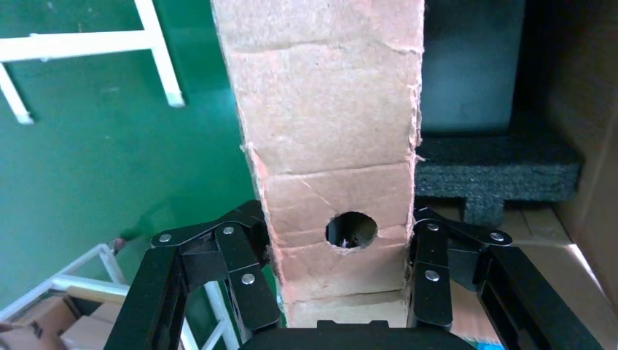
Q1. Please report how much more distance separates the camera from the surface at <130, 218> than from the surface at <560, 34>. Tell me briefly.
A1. By about 1314 millimeters.

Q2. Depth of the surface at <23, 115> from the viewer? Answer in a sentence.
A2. It's about 1510 millimeters away.

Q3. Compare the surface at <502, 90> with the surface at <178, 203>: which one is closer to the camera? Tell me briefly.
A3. The surface at <502, 90>.

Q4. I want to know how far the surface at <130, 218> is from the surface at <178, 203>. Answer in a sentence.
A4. It's about 382 millimeters.

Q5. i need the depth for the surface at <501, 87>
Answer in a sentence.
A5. It's 387 millimeters away.

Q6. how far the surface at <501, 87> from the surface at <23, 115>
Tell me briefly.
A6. approx 1973 millimeters

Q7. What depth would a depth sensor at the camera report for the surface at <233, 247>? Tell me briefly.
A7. Around 112 millimeters.

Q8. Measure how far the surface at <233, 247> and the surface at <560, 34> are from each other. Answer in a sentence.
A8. I get 431 millimeters.

